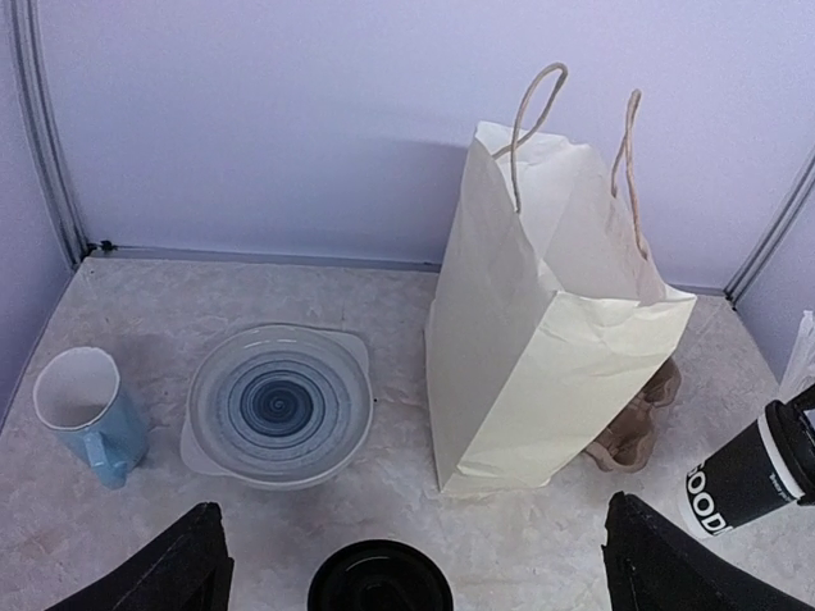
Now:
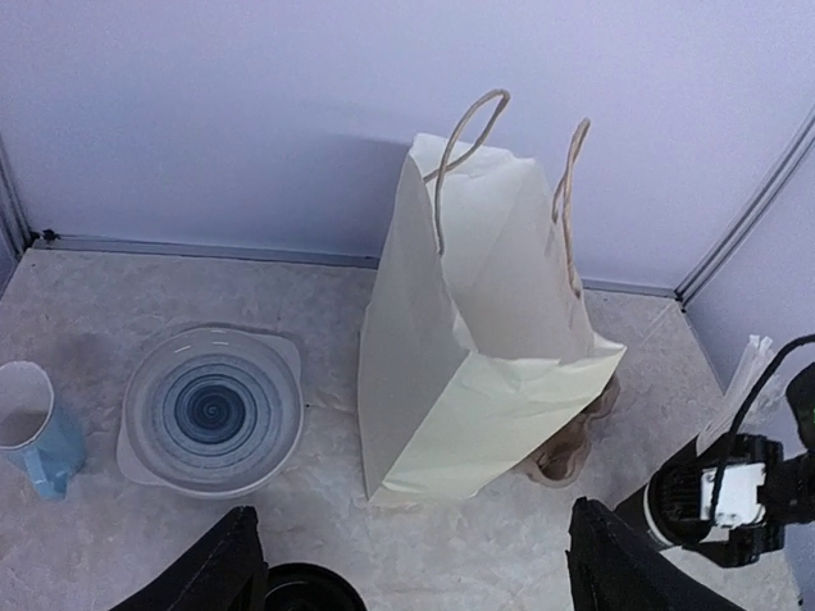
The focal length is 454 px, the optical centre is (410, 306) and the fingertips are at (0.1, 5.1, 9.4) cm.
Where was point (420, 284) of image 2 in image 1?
[497, 247]
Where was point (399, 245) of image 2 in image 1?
[470, 222]
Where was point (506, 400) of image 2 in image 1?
[589, 351]
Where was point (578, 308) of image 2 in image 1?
[646, 268]
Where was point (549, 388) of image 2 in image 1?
[628, 338]
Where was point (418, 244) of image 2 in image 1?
[492, 212]
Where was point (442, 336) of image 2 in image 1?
[526, 286]
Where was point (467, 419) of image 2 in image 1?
[549, 377]
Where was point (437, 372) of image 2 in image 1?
[521, 325]
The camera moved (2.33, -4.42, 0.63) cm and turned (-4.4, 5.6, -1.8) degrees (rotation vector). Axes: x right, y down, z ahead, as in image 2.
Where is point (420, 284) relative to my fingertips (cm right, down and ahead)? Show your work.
Same point in image 1: (497, 247)
Lens distortion: small
Without the rotation = (497, 247) rotated by (4.4, -5.6, 1.8) degrees = (455, 214)
Parallax in y = 214 - 284 = -70 px
Pixels from centre = 214 - 306 = -92 px
Depth = (focal length * move down - pixels from centre * move ahead) / parallax = (454 * (-4.42) - (-92) * 0.63) / (-70) = (-2006.68 - (-57.96)) / (-70) = -1948.72 / (-70) = 27.8 cm
Right of the camera = (x - centre x) * depth / focal length = (420 - 410) * 27.8 / 454 = 0.6 cm
Down from the camera = (y - centre y) * depth / focal length = (284 - 306) * 27.8 / 454 = -1.3 cm
From the fingertips = (right, down, depth) - fingertips = (0.6, -1.3, 27.8) - (0.1, 5.1, 9.4) = (0.5, -6.4, 18.4) cm
Is that point where the fingertips would close? no
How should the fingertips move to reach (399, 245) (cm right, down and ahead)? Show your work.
Same point in image 1: (470, 222)
Lens distortion: small
Without the rotation = (470, 222) rotated by (4.4, -5.6, 1.8) degrees = (429, 187)
Parallax in y = 187 - 245 = -58 px
Pixels from centre = 187 - 306 = -119 px
Depth = (focal length * move down - pixels from centre * move ahead) / parallax = (454 * (-4.42) - (-119) * 0.63) / (-58) = (-2006.68 - (-74.97)) / (-58) = -1931.71 / (-58) = 33.3 cm
Right of the camera = (x - centre x) * depth / focal length = (399 - 410) * 33.3 / 454 = -0.8 cm
Down from the camera = (y - centre y) * depth / focal length = (245 - 306) * 33.3 / 454 = -4.5 cm
From the fingertips = (right, down, depth) - fingertips = (-0.8, -4.5, 33.3) - (0.1, 5.1, 9.4) = (-0.9, -9.6, 23.9) cm
Is that point where the fingertips would close? no
